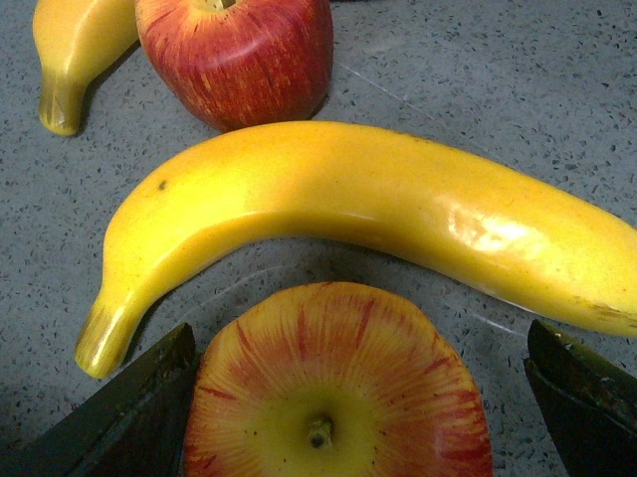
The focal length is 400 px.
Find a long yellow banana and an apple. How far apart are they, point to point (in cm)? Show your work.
Long yellow banana: at (436, 206), depth ≈ 11.7 cm
Apple: at (332, 380), depth ≈ 7.9 cm
Offset in the image plane ≈ 5.0 cm
Depth offset = 11.7 - 7.9 = 3.8 cm
Total distance = √(offset in the image plane² + depth offset²) = √(5.0² + 3.8²) = 6.3 cm
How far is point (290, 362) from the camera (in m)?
0.080
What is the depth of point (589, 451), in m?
0.078
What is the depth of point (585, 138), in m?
0.156
